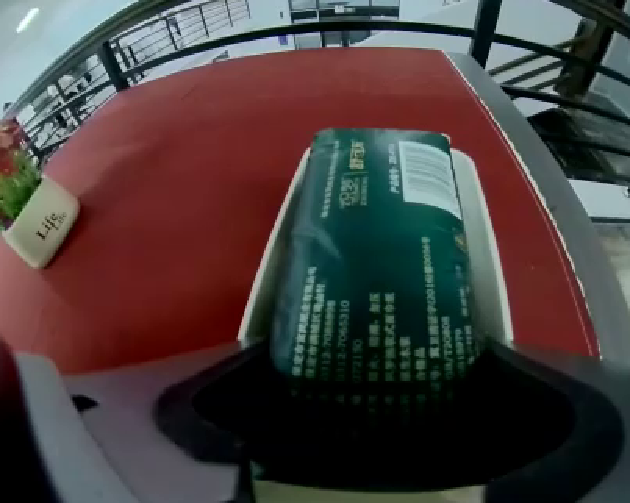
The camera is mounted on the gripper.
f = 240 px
- Give the depth of the packet @ x=372, y=269 relative to the camera. No need to be exact. Tell me briefly.
- I'd say 98 mm.
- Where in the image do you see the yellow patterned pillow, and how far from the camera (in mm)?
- I don't see the yellow patterned pillow anywhere in the frame.
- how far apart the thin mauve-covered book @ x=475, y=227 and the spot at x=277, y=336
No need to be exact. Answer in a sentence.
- I can't tell, because I don't see any thin mauve-covered book.
